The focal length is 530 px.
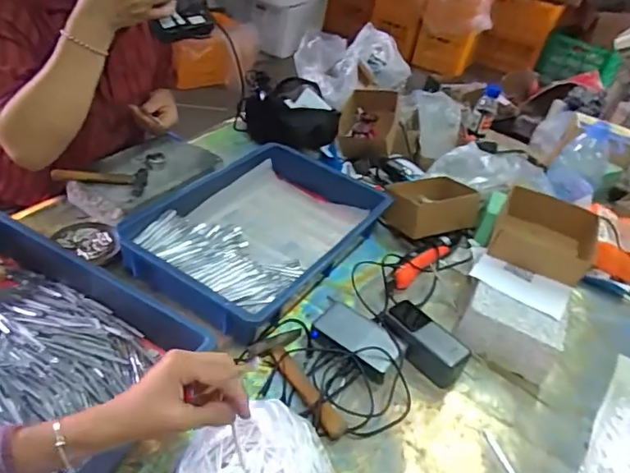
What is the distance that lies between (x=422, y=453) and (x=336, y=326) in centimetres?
20.7

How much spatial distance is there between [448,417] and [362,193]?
459mm

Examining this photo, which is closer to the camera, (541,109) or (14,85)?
(14,85)

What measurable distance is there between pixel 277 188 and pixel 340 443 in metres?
0.542

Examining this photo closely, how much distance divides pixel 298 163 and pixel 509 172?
1.380 feet

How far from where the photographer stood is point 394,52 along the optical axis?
147.0 cm

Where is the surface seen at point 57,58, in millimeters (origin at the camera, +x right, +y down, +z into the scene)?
(-348, -240, 715)

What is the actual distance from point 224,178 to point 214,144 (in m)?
0.249

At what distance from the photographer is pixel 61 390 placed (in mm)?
625

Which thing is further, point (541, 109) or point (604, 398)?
point (541, 109)

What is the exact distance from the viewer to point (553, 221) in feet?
2.913

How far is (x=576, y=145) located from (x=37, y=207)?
101.1 centimetres

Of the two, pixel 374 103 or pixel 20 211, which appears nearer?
pixel 20 211

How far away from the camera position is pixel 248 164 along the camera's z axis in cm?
102.4

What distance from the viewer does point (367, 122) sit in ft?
3.850

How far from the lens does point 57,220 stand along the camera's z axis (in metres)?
0.893

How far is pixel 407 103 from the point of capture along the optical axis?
4.052ft

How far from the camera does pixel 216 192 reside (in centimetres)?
94.9

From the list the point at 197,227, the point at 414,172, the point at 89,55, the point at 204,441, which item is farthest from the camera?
the point at 414,172

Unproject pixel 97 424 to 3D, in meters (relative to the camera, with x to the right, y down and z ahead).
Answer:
(-0.178, 0.153, 0.433)

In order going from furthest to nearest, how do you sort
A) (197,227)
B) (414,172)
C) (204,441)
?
(414,172) > (197,227) > (204,441)

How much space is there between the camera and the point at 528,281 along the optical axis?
0.841 meters

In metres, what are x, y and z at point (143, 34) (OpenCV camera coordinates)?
(-0.340, -0.400, 1.048)
